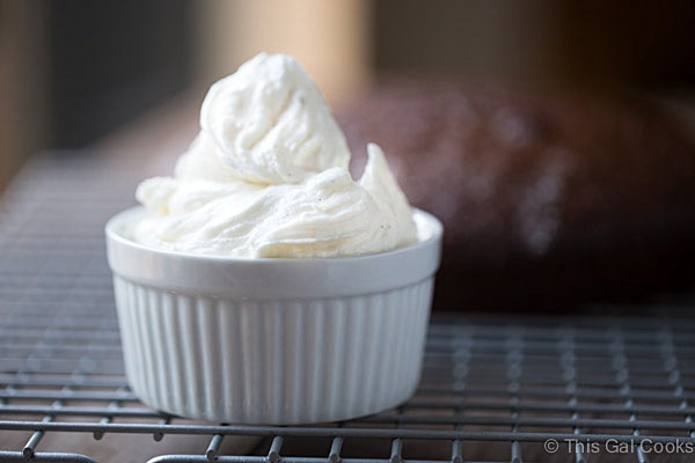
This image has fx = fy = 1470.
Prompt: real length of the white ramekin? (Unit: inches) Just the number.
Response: 3.2

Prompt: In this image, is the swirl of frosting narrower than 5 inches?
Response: yes

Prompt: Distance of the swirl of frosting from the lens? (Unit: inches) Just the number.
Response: 15.5

